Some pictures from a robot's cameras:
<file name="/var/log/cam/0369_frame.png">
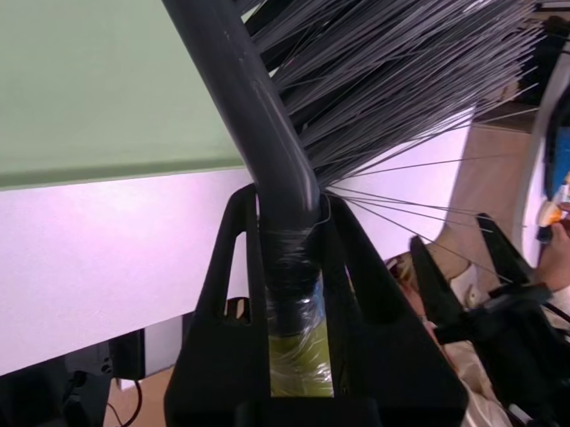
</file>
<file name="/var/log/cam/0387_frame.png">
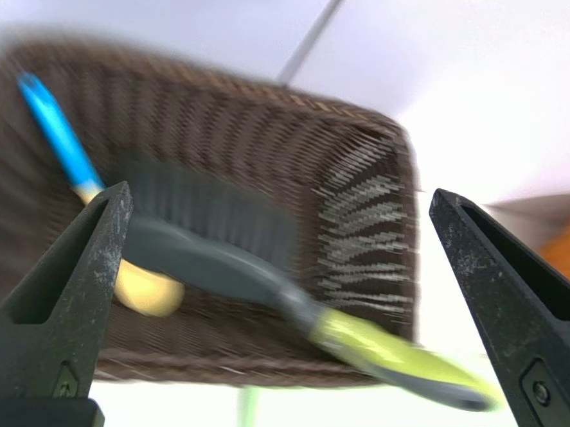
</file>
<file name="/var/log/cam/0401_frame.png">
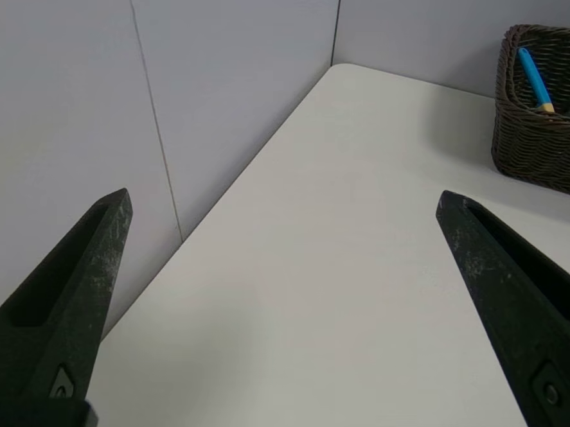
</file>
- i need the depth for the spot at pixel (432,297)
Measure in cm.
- ~37.2 centimetres
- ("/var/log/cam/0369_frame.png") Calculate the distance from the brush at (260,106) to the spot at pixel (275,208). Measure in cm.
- ~2.6 centimetres
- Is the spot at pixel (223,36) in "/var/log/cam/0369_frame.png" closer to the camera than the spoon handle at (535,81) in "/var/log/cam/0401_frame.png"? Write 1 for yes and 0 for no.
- 1
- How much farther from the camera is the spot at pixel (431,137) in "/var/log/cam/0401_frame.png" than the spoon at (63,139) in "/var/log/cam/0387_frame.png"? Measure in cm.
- 26.7 centimetres
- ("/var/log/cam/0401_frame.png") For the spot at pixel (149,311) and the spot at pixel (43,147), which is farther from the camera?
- the spot at pixel (149,311)
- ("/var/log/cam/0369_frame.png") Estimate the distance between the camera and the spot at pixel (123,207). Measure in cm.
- ~30.6 centimetres
